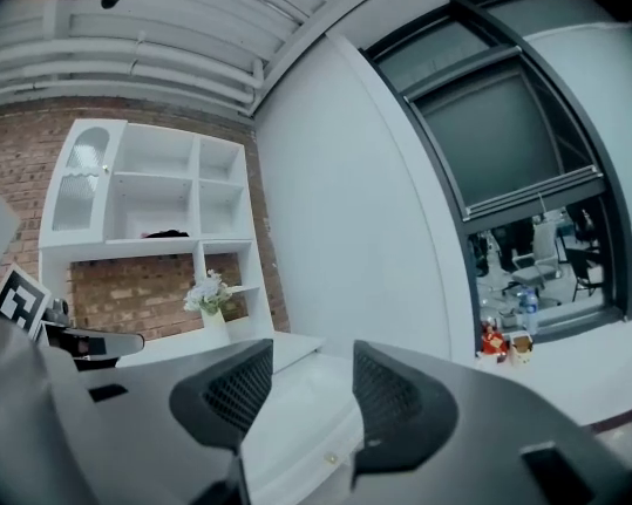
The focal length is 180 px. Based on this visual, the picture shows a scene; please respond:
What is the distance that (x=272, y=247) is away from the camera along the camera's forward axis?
1323mm

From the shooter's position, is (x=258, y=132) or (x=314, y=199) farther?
(x=258, y=132)

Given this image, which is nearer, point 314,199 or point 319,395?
point 319,395

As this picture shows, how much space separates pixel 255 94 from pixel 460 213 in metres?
1.725

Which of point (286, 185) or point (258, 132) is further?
point (258, 132)

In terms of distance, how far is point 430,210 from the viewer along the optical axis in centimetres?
61.0

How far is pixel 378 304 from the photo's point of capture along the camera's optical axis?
2.565 ft

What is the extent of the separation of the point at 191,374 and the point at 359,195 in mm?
876

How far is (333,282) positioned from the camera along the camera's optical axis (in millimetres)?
954

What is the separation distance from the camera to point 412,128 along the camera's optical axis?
0.616 m

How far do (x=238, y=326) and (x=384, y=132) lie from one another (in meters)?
1.251

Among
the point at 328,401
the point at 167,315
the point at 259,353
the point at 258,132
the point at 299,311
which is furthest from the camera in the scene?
the point at 258,132

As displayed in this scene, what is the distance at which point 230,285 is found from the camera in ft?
3.387

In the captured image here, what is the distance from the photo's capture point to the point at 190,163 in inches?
31.89

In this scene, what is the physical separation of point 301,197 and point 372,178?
474mm

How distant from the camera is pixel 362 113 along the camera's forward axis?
76.5cm

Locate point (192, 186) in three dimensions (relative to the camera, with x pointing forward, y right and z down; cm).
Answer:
(72.9, -60.2, -32.6)

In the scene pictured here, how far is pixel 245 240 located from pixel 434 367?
92.6 cm

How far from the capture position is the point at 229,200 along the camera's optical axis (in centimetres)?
103.5

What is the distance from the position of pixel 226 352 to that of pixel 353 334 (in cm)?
91.1

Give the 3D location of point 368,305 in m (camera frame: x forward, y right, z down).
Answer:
(0.814, 0.254, 0.252)

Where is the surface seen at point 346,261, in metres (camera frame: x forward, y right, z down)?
(0.891, 0.155, 0.048)

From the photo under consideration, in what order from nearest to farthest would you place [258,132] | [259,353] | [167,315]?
[259,353]
[167,315]
[258,132]
